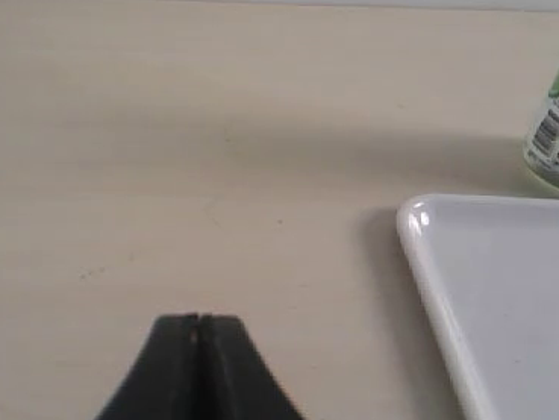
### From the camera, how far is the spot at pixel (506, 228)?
444 millimetres from the camera.

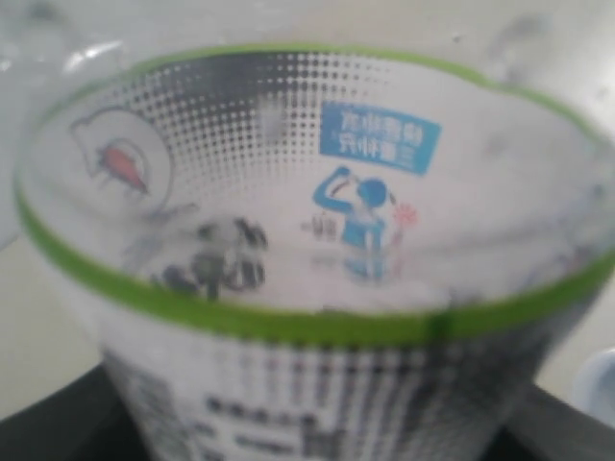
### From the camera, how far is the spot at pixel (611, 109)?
299 millimetres from the camera.

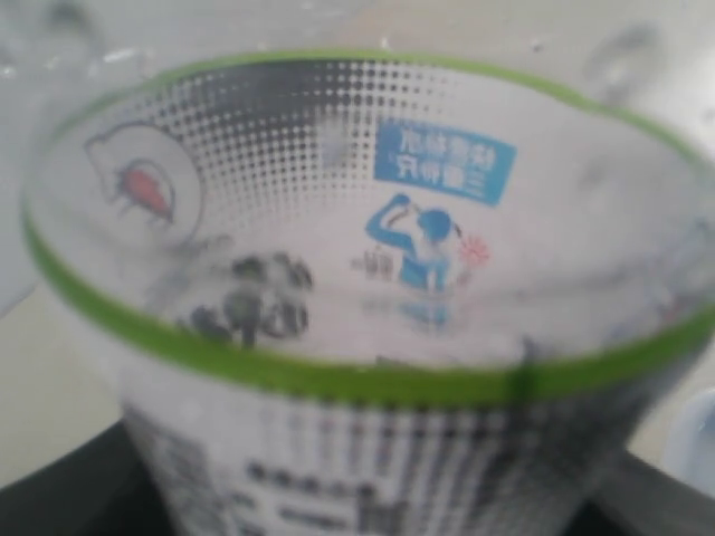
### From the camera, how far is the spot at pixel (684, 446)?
157 millimetres from the camera.

